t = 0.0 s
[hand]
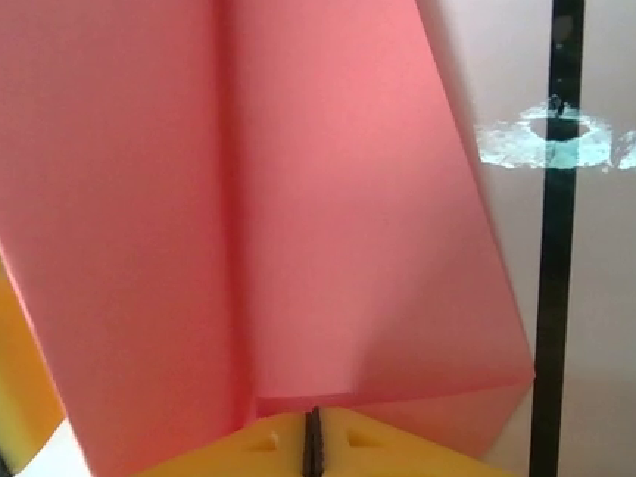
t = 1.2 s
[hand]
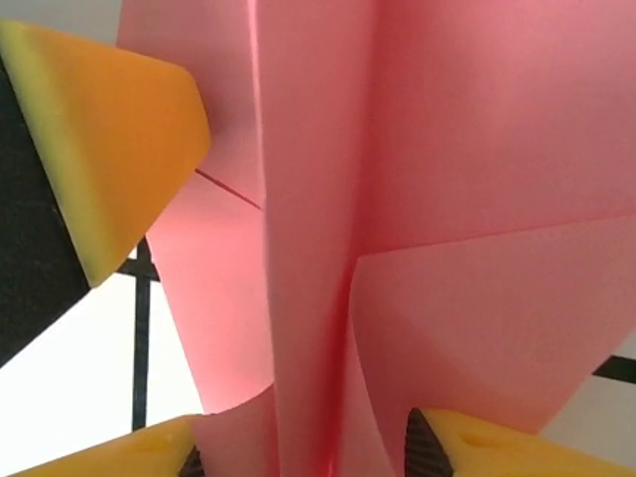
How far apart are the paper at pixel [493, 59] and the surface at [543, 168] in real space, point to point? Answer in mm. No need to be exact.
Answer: 19 mm.
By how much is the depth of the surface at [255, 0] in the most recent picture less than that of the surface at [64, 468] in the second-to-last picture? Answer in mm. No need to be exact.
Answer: 68 mm.
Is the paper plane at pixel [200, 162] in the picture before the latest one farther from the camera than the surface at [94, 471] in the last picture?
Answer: Yes.
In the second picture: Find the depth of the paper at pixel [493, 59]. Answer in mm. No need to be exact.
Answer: 90 mm.
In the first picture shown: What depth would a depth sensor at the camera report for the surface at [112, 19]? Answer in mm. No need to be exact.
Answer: 86 mm.
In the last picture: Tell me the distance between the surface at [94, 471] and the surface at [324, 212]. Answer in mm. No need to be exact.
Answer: 52 mm.
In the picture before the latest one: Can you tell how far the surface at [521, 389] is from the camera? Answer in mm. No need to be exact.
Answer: 85 mm.
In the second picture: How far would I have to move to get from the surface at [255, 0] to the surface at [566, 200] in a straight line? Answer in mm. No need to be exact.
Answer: 60 mm.
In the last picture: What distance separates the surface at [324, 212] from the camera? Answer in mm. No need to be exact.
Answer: 99 mm.
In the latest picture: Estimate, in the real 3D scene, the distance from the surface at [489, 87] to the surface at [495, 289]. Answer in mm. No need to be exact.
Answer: 32 mm.
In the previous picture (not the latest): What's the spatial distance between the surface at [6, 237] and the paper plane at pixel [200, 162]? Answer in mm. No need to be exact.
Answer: 34 mm.
